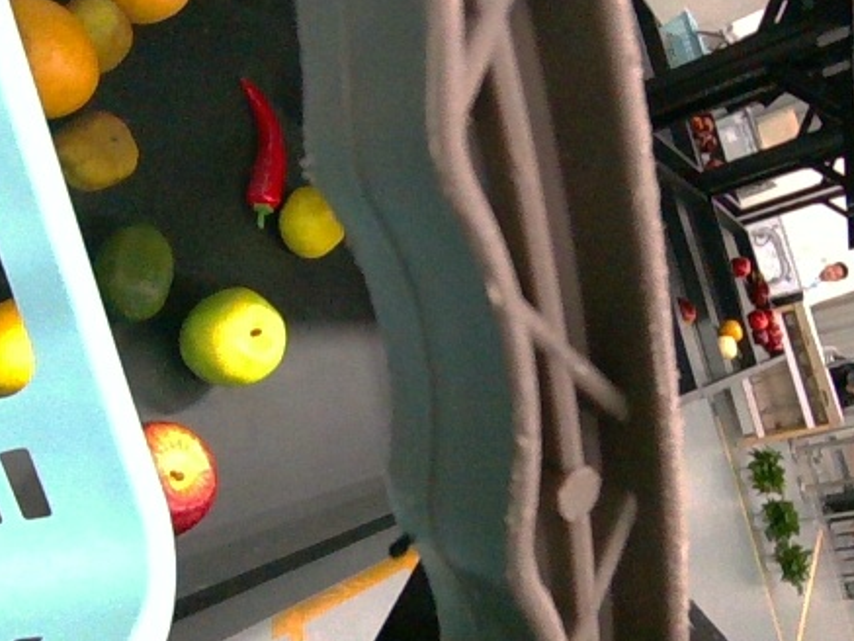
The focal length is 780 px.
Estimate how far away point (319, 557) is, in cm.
65.3
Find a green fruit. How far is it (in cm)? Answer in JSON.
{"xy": [135, 258], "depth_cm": 55.2}
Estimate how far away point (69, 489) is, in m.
0.225
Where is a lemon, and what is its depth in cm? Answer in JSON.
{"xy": [309, 229], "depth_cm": 73.8}
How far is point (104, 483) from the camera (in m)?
0.224
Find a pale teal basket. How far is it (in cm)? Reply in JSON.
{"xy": [53, 583], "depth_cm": 23.2}
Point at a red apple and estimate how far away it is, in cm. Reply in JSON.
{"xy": [184, 460], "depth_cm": 52.0}
